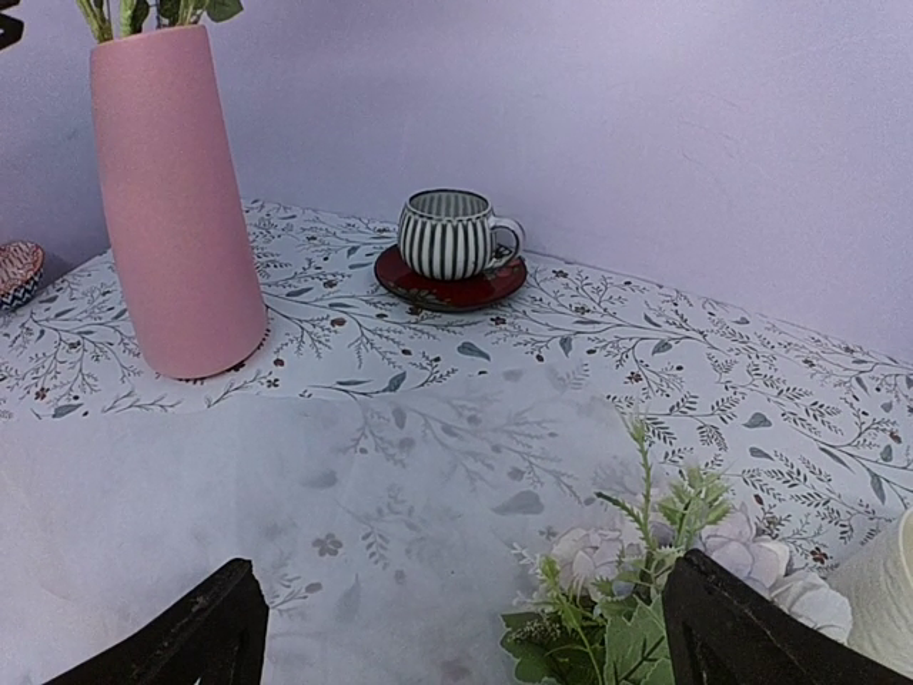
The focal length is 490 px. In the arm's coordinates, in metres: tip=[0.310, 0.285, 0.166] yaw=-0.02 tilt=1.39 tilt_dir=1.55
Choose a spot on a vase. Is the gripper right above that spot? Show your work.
Vase: at (181, 250)
Going straight down, the gripper lands: below the image
Error right in the image: about -0.197 m
Error up in the image: about 0.238 m
Image right, in the arm's axes = (cos(yaw), sin(yaw)) = (cos(-0.02), sin(-0.02)) = (1.000, -0.020)
Image up, in the arm's axes = (-sin(yaw), cos(yaw)) = (0.020, 1.000)
Move = error right * image right + error up * image up = -0.197 * (1.000, -0.020) + 0.238 * (0.020, 1.000) = (-0.192, 0.242) m
Goal = tip + move = (0.310, 0.285) + (-0.192, 0.242) = (0.118, 0.527) m
Distance to move = sqrt((-0.192)^2 + 0.242^2) = 0.309 m
Lined up (within 0.02 m)? 0.309 >= 0.02, so no
